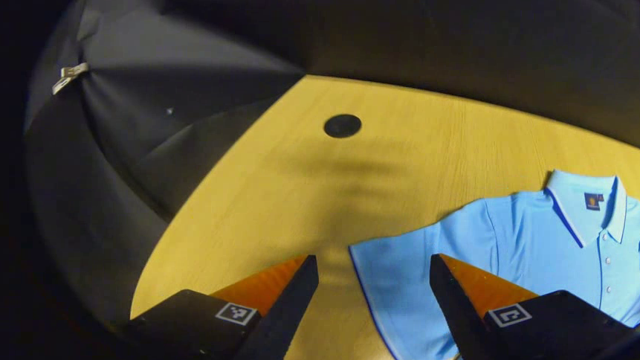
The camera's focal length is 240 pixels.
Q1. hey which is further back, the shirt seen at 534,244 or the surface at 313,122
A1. The surface at 313,122, it's more distant.

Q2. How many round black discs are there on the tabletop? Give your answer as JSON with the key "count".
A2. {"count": 1}

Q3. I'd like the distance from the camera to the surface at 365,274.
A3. Maybe 18.8cm.

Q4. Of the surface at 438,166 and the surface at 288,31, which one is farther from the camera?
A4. The surface at 288,31.

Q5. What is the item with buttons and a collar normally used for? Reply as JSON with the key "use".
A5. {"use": "wearing on the upper body"}

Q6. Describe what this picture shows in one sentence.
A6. A light blue collared shirt lies on a yellow wood-grain table with black fabric around it, and the two fingers of a black and orange gripper reach in from the bottom.

